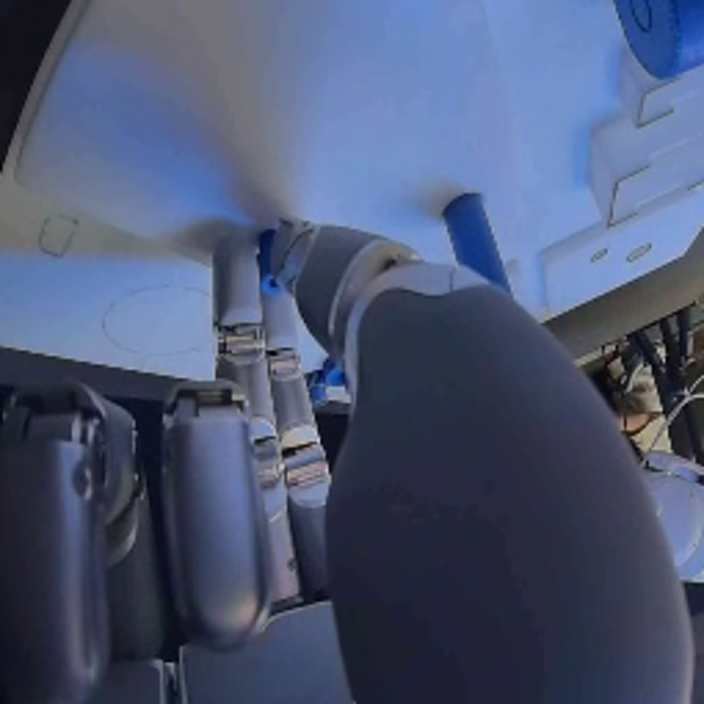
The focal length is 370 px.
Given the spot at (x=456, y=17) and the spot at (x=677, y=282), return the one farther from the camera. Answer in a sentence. The spot at (x=677, y=282) sits farther back.
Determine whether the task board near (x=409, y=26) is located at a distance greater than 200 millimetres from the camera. nope
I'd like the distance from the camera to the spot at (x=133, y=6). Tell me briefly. 58 millimetres, roughly.
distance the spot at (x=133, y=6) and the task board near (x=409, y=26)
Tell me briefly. roughly 64 millimetres
